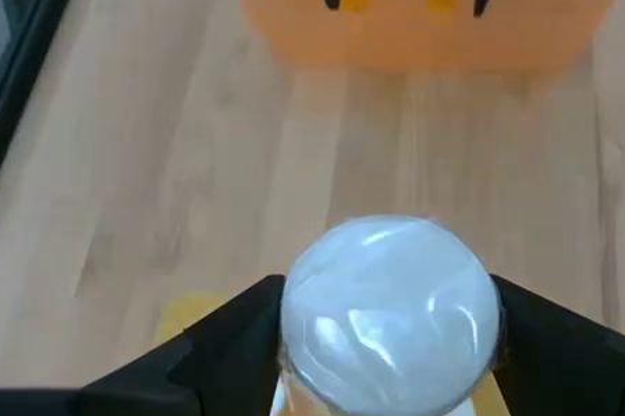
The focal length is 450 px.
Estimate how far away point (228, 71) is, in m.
0.388
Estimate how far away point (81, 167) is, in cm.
37.9
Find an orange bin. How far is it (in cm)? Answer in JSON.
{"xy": [397, 32], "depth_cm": 31.7}
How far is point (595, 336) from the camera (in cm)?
7.2
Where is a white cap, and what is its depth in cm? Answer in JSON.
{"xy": [390, 306], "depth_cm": 9.0}
